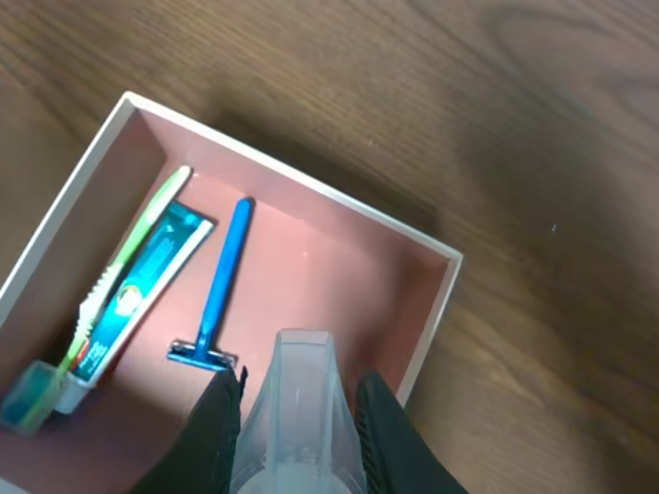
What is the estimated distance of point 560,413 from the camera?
31.1 centimetres

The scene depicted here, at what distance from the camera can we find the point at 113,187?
235 mm

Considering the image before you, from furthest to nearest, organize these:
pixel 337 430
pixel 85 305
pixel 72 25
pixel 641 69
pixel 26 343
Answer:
pixel 641 69 > pixel 72 25 > pixel 85 305 > pixel 26 343 > pixel 337 430

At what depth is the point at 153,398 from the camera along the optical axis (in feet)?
0.90

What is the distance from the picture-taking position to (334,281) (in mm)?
303

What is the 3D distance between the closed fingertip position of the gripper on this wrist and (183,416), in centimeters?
21.4

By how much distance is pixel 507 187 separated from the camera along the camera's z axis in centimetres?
33.4

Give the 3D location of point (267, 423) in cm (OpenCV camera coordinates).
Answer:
(-1.1, 3.1, 7.8)

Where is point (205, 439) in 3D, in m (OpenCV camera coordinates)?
(-0.018, 0.028, 0.064)

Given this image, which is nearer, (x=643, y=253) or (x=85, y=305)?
(x=85, y=305)

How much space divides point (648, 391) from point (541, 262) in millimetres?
113

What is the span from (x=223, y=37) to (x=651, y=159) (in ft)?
1.10

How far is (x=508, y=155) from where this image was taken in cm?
33.9

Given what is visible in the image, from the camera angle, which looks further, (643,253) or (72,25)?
(643,253)

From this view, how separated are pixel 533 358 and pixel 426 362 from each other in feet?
0.25

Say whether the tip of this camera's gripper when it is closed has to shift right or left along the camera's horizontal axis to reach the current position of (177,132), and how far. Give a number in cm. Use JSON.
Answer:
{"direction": "left", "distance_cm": 7.5}

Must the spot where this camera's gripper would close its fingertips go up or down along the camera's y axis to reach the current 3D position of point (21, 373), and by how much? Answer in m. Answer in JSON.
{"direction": "down", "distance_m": 0.033}

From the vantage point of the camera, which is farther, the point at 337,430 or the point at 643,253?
the point at 643,253

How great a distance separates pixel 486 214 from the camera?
329mm

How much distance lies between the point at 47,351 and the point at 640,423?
0.39 metres

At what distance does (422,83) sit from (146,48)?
20.7 centimetres

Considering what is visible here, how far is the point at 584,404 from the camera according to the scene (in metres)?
0.31

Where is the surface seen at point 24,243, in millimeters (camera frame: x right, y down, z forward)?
(-206, -2, 285)

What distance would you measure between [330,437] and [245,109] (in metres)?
0.28

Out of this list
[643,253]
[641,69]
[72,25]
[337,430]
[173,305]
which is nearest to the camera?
[337,430]

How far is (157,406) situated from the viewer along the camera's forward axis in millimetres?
275

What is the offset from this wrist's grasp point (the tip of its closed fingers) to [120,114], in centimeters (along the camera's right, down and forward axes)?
(-9.9, -10.1, 12.2)
